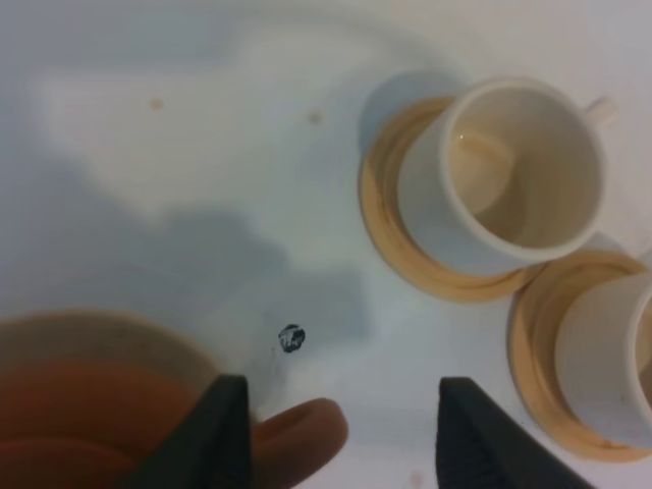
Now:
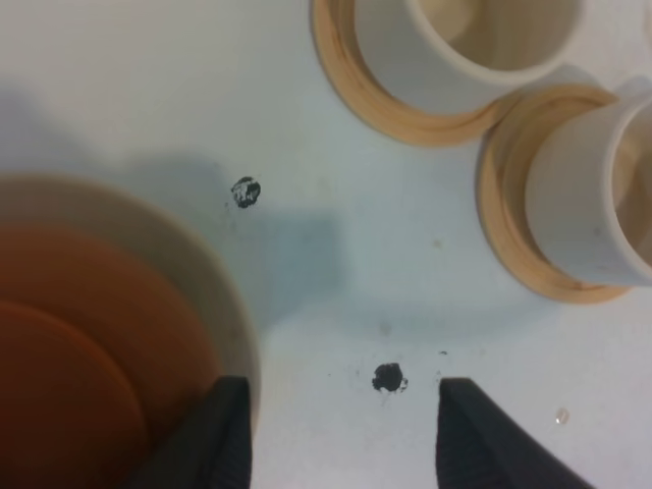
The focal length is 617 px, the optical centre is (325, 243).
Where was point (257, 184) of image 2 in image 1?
[302, 331]
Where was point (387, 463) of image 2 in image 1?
out of view
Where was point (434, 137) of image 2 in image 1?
[467, 294]
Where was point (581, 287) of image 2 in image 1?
[609, 445]
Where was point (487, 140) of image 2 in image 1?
[518, 298]
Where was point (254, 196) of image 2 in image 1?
[299, 341]
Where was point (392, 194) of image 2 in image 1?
[427, 345]
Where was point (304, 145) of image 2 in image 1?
[347, 296]
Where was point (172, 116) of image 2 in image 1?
[233, 268]
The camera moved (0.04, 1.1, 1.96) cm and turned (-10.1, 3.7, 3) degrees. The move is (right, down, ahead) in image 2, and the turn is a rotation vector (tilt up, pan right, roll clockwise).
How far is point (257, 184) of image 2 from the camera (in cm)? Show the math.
In image 1: (302, 331)
Lens distortion: small
Corrected for the turn = (302, 331) rotated by (10.1, -3.7, -3) degrees = (264, 224)
Parallax in y = 224 - 184 = 40 px
Pixels from centre = 224 - 243 = -19 px
Depth = (focal length × move down - pixels from centre × move ahead) / parallax = (617 × 1.1 - (-19) × 1.96) / 40 = (678.7 - (-37.24)) / 40 = 715.94 / 40 = 17.9 cm
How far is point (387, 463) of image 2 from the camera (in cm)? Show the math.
In image 1: out of view, so can't triangulate
Depth by eye ≈ 18.9 cm
